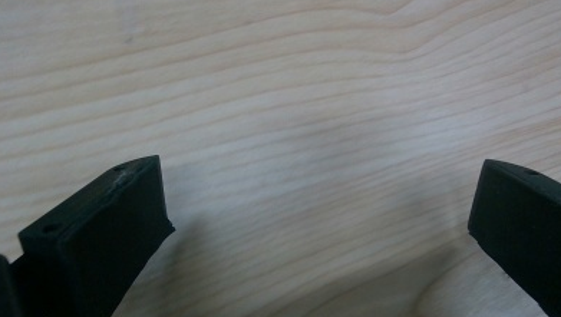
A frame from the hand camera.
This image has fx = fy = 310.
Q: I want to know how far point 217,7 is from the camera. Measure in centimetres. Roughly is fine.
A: 15 centimetres
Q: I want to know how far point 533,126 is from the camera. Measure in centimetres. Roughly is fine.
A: 12 centimetres
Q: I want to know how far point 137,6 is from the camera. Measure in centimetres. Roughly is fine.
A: 15 centimetres
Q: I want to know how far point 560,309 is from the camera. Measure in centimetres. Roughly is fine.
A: 6 centimetres
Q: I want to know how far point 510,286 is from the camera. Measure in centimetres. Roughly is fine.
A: 9 centimetres
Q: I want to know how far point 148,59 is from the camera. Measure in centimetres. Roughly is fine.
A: 14 centimetres
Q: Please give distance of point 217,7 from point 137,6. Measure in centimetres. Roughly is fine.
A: 4 centimetres
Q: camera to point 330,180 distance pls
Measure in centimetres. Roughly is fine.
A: 11 centimetres
